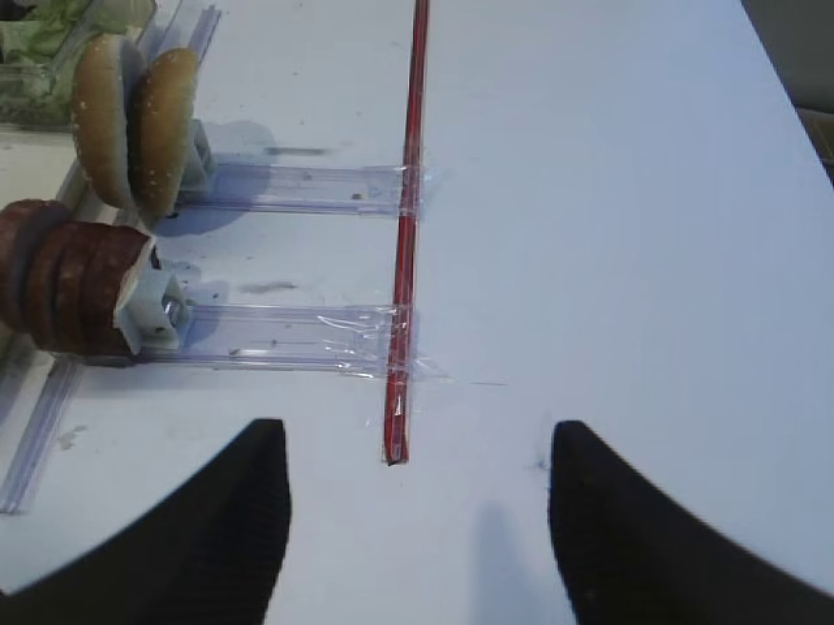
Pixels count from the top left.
sideways and up-down end effector shift to the red strip @ (412, 155): left 0.003 m and up 0.004 m
fingers to the red strip @ (412, 155) forward along the gripper's pointing direction: 0.324 m
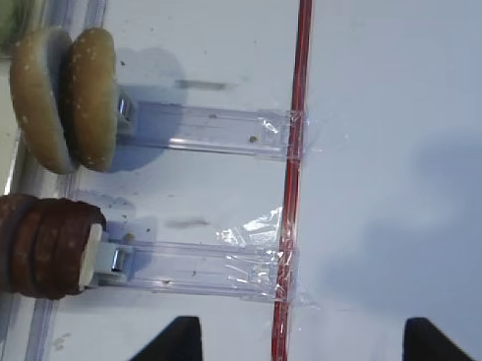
sideways and up-down end effector shift to the red strip @ (299, 83): left 0.001 m and up 0.036 m
fingers to the red strip @ (299, 83) forward along the gripper's pointing direction: 0.296 m
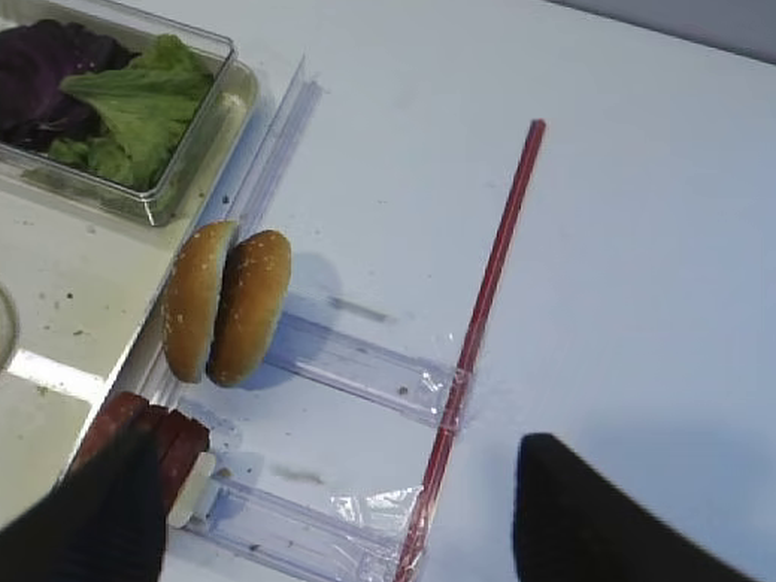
sideways and up-down end effector shift to the red strip @ (423, 514): right 0.050 m and down 0.203 m
fingers to the red strip @ (423, 514) forward along the gripper's pointing direction: 0.244 m
